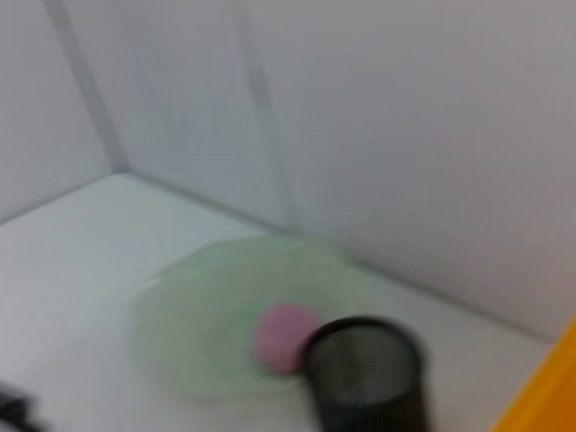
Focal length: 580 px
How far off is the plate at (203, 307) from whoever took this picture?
59.0 centimeters.
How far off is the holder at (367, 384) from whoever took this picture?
41.6 centimeters.
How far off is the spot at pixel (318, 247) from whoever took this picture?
62.2 centimeters.
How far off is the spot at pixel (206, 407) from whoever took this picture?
49.4 centimeters.
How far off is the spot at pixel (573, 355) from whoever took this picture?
36.9 centimeters.
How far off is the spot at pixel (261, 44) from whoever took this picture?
53.6 centimeters.
